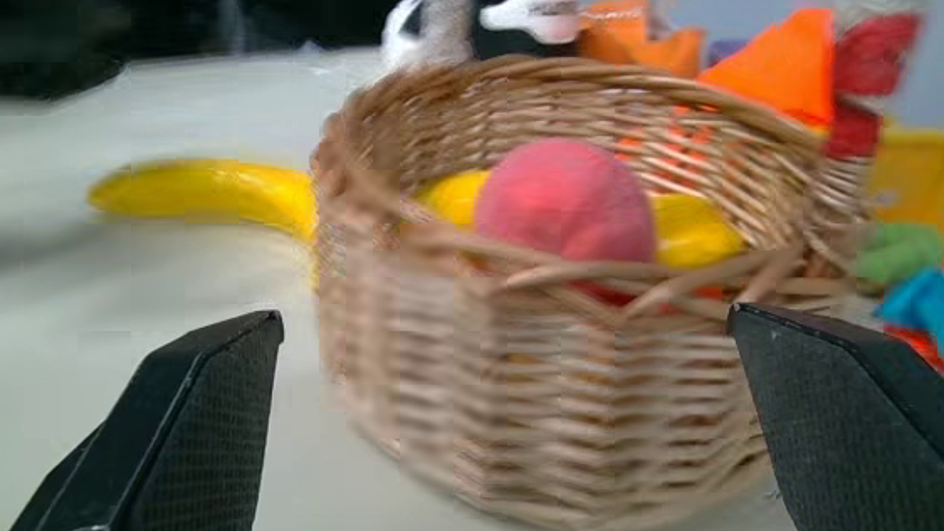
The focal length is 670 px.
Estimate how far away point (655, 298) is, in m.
0.154
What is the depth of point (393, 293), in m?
0.191
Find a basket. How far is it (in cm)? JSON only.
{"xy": [566, 412], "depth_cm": 18.0}
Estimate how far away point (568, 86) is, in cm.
32.2
